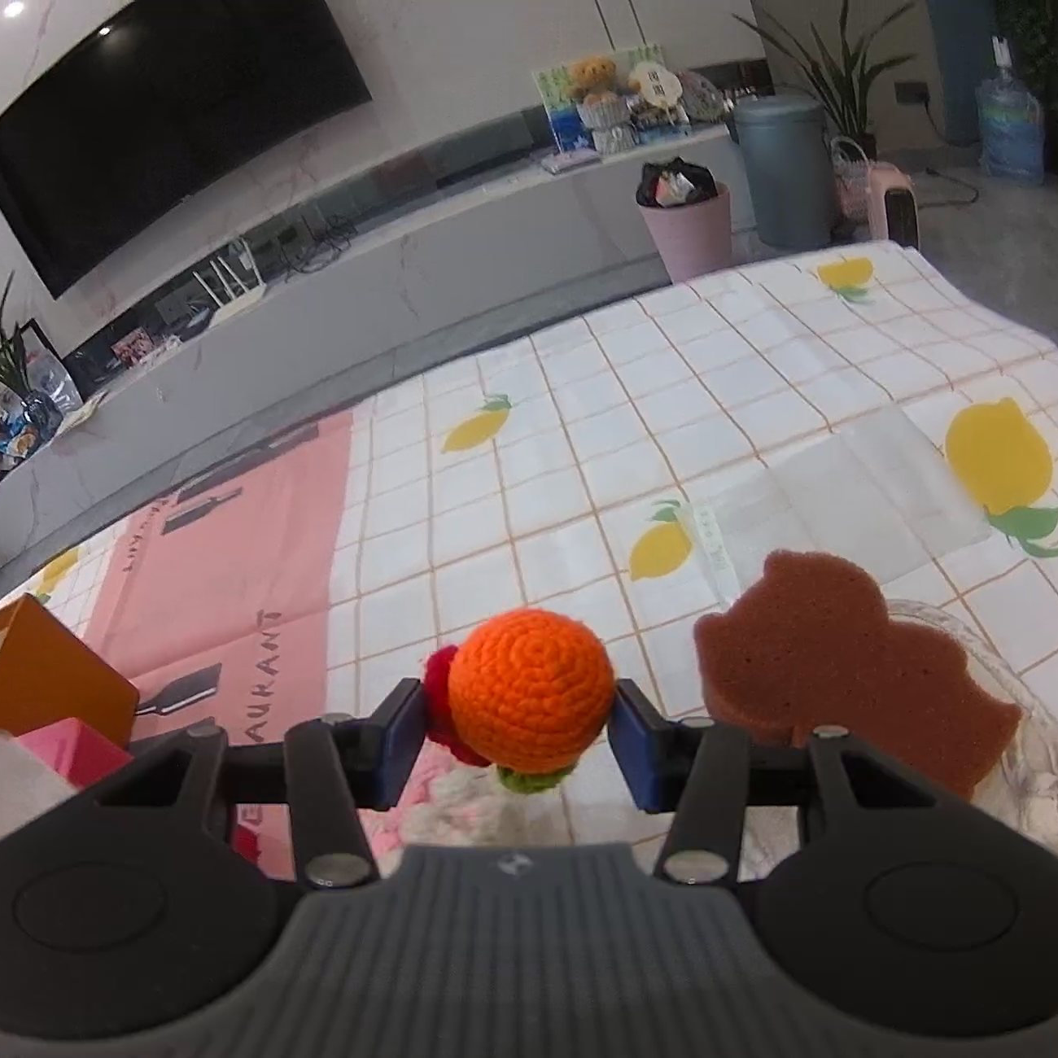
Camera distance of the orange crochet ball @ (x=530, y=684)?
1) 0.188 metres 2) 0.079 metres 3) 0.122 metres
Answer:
3) 0.122 metres
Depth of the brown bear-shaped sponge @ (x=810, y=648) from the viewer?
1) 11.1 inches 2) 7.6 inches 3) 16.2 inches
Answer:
2) 7.6 inches
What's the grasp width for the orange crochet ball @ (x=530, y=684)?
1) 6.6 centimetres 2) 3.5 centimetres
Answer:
2) 3.5 centimetres
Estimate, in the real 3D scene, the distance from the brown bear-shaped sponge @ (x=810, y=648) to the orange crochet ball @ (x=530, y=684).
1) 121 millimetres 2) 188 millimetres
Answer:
1) 121 millimetres
